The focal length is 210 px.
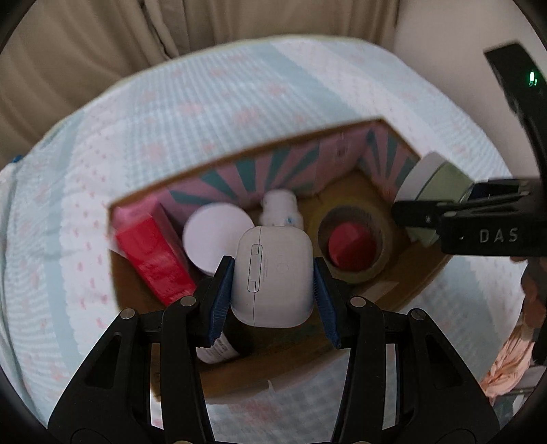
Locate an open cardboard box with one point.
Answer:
(403, 290)

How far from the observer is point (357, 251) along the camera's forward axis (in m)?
0.199

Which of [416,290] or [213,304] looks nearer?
[213,304]

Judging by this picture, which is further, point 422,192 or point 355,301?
point 422,192

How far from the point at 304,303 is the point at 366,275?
10.6 centimetres

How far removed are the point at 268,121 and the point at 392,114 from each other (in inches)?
11.21

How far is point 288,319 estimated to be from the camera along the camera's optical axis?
0.102 meters

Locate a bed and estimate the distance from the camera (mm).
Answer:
(191, 113), 357 mm

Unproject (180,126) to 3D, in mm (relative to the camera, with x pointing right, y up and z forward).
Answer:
(-170, 161, 338)

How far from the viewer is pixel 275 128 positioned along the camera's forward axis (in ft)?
1.096

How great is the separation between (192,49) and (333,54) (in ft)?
1.521

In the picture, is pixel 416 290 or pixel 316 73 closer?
pixel 416 290

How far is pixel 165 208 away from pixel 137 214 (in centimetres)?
3.0

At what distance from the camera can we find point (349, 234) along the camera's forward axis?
0.208m

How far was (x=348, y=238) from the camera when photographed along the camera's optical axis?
0.206 metres

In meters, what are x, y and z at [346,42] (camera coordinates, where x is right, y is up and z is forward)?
(0.296, 0.687, 0.594)

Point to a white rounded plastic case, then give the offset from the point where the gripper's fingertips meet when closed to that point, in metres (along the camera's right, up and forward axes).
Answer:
(272, 277), offset (0.000, 0.001, -0.019)

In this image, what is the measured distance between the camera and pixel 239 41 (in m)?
0.527

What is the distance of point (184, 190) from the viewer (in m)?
0.186

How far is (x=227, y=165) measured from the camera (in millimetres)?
185
